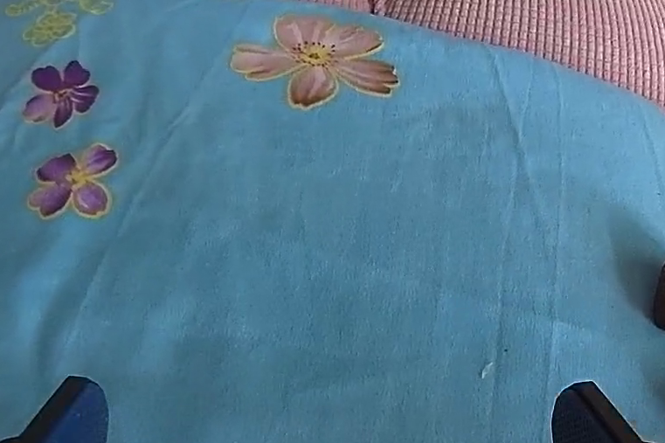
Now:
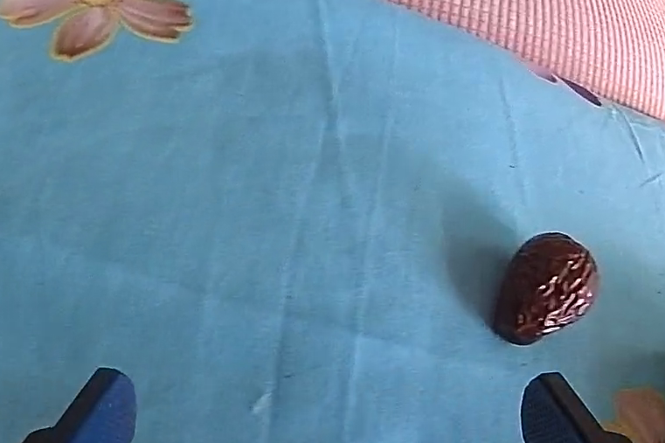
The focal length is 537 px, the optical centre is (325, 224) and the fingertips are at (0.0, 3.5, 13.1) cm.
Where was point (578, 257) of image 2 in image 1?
out of view
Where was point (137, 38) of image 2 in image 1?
[357, 92]
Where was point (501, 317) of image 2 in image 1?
[657, 310]
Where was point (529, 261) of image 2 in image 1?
out of view
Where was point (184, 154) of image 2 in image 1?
[412, 183]
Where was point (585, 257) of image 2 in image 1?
out of view
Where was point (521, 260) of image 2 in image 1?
out of view
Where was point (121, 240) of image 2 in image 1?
[371, 247]
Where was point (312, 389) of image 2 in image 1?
[524, 360]
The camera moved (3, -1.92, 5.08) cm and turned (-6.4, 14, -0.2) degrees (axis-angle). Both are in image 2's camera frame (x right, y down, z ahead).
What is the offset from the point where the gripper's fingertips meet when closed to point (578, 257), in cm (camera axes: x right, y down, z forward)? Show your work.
In image 1: out of view, so can't triangulate
Depth ≈ 17.7 cm
Right of the camera ≈ 9.1 cm
Down from the camera ≈ 1.2 cm
From the fingertips = (right, down, depth) - fingertips = (9.1, 1.2, 17.7) - (0.0, 3.5, 13.1) = (9.1, -2.3, 4.6) cm
Between the fingers? no
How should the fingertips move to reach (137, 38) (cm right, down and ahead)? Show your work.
In image 1: (357, 92)
Lens distortion: too large to triangulate
Depth ≈ 20.1 cm
Right of the camera ≈ -7.7 cm
Down from the camera ≈ -7.6 cm
From the fingertips = (right, down, depth) - fingertips = (-7.7, -7.6, 20.1) - (0.0, 3.5, 13.1) = (-7.7, -11.1, 7.0) cm
Between the fingers? no
